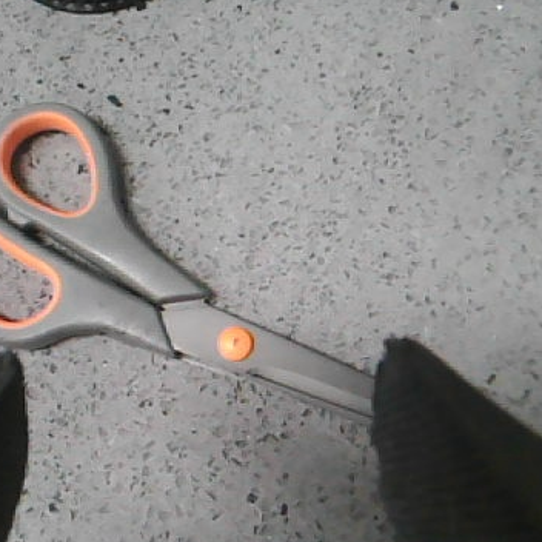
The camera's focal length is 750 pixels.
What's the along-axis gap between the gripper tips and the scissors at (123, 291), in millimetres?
105 mm
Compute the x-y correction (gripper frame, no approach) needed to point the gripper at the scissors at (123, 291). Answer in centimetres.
Left: 2.4 cm / down: 3.6 cm
